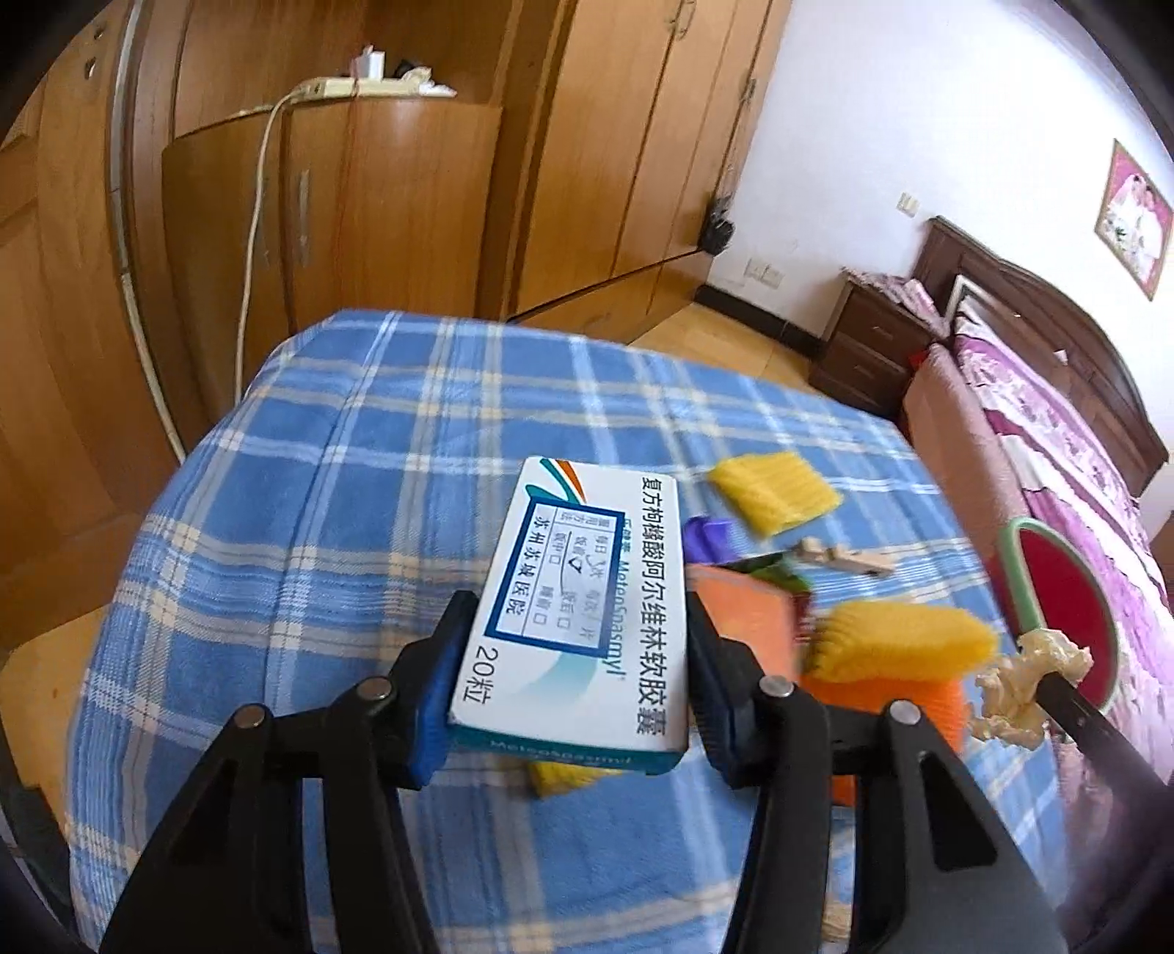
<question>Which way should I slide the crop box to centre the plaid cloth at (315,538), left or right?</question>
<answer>Left.</answer>
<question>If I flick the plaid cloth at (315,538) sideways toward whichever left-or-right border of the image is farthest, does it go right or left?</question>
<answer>Right.</answer>
